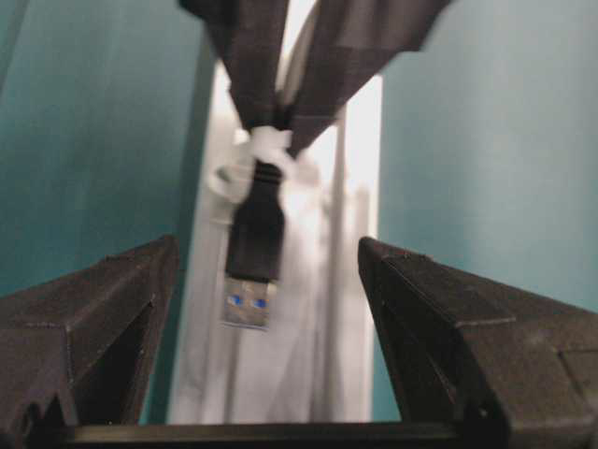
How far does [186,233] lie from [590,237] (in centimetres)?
15.4

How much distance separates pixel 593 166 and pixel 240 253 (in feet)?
0.538

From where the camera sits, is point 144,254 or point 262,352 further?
point 262,352

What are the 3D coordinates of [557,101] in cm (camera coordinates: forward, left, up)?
(24.6, -11.2, 5.0)

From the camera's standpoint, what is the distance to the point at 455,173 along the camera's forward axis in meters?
0.232

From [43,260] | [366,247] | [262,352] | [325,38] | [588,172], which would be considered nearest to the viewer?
[325,38]

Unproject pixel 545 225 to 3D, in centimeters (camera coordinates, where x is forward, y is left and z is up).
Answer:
(22.9, -9.9, -0.1)

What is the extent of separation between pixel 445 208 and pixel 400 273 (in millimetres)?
120

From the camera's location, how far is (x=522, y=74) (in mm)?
249

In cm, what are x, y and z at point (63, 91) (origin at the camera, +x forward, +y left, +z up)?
(23.1, 8.7, 5.1)

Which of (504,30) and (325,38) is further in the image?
(504,30)

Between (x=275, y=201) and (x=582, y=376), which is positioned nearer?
(x=582, y=376)

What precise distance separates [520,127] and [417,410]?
0.504 ft

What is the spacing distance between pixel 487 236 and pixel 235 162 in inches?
4.03

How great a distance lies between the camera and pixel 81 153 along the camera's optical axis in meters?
0.224

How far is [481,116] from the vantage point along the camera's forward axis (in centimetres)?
24.1

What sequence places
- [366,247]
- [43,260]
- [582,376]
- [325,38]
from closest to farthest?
1. [582,376]
2. [325,38]
3. [366,247]
4. [43,260]

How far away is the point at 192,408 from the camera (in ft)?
0.582

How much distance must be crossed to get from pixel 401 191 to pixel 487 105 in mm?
54

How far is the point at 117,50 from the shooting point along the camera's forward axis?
0.238m

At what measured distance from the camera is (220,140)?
0.195 metres

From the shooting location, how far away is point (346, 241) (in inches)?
7.81

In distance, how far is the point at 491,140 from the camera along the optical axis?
23.8cm
